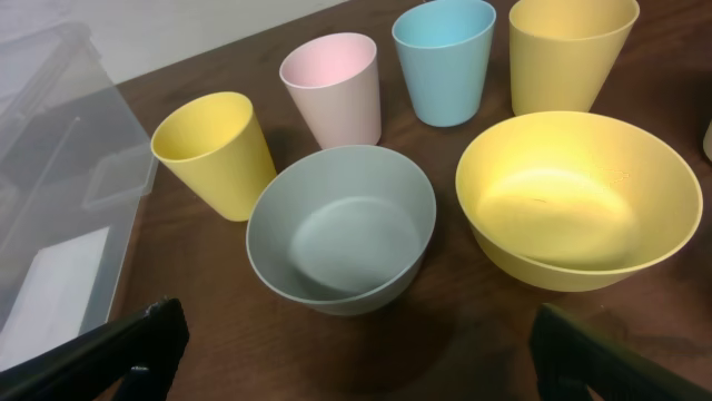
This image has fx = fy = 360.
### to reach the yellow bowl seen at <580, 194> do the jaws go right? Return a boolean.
True

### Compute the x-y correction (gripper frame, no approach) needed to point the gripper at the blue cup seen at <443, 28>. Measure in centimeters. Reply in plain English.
The sideways and vertical offset from the gripper's axis to the blue cup seen at <443, 28> is 7.4 centimeters to the right and 7.6 centimeters up.

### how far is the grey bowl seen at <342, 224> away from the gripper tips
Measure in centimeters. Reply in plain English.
Right now, the grey bowl seen at <342, 224> is 17.9 centimeters from the gripper tips.

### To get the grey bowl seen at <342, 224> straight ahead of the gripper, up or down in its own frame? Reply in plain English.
In the gripper's frame, pointing straight at the grey bowl seen at <342, 224> requires the gripper to move down.

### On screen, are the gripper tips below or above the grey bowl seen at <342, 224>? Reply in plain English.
In the photo, the gripper tips are below the grey bowl seen at <342, 224>.

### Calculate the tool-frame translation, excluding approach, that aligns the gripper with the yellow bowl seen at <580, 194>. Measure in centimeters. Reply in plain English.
In the gripper's frame, pointing the fingers straight at the yellow bowl seen at <580, 194> calls for a shift of 15.3 centimeters to the right and 2.7 centimeters down.

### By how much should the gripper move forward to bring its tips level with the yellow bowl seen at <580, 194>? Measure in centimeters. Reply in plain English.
In the gripper's forward direction, the gap from the tips to the yellow bowl seen at <580, 194> measures 15.1 centimeters.

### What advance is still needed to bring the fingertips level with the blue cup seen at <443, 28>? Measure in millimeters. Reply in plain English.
The approach depth from the fingertips to the blue cup seen at <443, 28> is about 261 millimeters.

